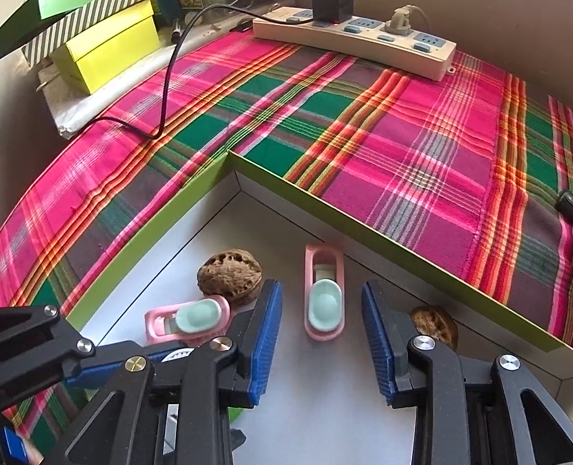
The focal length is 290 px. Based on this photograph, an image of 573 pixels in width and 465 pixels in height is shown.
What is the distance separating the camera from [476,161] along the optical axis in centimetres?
17.8

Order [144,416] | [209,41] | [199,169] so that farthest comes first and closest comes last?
1. [209,41]
2. [199,169]
3. [144,416]

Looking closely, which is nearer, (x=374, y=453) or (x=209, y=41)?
(x=374, y=453)

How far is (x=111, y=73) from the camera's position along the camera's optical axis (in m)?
0.331

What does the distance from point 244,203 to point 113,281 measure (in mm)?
92

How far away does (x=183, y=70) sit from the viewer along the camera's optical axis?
29.8cm

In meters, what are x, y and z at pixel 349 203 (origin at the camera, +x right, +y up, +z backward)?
(0.038, 0.018, -0.170)

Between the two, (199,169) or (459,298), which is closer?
(459,298)

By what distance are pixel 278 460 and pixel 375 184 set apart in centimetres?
16.7

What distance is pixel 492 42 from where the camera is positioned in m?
0.270

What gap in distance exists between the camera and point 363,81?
9.51 inches

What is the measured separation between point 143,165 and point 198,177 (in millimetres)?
100

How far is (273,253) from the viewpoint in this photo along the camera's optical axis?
159 mm

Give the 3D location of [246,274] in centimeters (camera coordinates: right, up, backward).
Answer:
(-1.8, -1.9, -13.1)

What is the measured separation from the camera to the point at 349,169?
0.605ft

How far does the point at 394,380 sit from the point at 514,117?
281 millimetres

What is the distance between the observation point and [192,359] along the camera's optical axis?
0.074m

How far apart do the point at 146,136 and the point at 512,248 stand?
29.9cm

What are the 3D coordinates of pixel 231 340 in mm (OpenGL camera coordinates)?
(-17, -33, -84)

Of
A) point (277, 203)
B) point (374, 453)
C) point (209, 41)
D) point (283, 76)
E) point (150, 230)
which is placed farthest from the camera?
point (209, 41)

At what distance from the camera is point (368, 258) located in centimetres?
13.8

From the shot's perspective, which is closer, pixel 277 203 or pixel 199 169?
pixel 277 203

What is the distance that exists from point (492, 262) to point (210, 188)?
0.562 feet
